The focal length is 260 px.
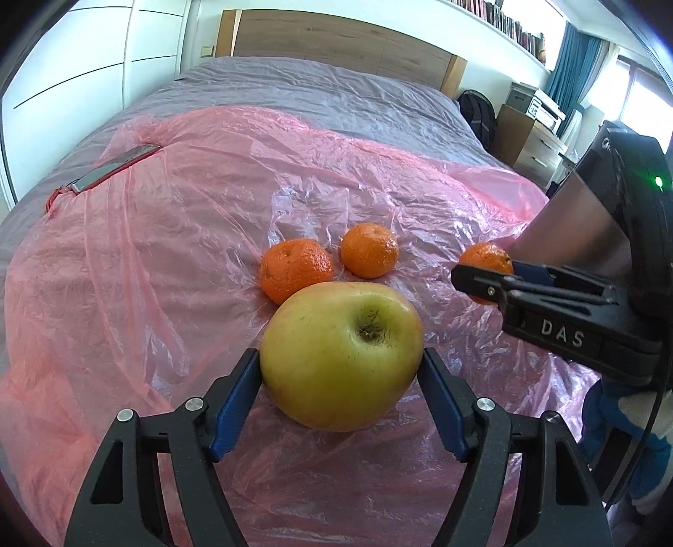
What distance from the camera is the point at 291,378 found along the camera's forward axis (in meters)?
0.088

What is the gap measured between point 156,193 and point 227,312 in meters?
0.155

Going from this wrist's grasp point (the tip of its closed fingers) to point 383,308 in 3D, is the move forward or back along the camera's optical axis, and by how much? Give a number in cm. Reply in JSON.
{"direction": "back", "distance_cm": 3.3}

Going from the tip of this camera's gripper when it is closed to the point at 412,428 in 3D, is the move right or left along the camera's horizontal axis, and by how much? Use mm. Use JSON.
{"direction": "right", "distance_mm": 46}

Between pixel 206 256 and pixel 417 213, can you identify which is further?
pixel 417 213

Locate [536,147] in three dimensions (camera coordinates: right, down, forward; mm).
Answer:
(1374, -939, 1191)

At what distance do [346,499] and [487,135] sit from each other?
6.330ft

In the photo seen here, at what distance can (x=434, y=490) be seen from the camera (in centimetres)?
10.1

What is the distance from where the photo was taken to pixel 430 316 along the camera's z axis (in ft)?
0.611

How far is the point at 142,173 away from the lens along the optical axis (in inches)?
8.52

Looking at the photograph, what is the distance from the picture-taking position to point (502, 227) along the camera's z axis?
297mm

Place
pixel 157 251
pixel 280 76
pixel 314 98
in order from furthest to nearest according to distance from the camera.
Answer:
pixel 280 76 → pixel 314 98 → pixel 157 251

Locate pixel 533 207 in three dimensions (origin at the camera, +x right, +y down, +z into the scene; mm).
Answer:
(360, -140, 356)

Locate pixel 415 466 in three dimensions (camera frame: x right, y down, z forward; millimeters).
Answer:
(44, 102, 113)

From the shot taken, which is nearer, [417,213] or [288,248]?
[288,248]

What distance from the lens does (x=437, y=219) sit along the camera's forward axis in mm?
258

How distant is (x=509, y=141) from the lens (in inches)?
51.92

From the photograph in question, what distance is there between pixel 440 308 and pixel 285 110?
0.512 m

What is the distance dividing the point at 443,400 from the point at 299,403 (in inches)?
2.09

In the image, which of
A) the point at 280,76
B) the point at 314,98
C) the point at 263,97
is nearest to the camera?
the point at 263,97

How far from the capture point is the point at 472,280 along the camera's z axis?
14.3 centimetres

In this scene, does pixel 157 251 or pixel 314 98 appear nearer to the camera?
pixel 157 251

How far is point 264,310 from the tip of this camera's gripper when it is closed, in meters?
0.057

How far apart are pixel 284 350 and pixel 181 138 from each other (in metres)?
0.363

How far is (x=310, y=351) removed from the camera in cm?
8.7

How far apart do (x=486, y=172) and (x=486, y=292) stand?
0.361 metres

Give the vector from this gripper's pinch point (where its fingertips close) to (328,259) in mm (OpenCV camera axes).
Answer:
(-5, -50, 37)
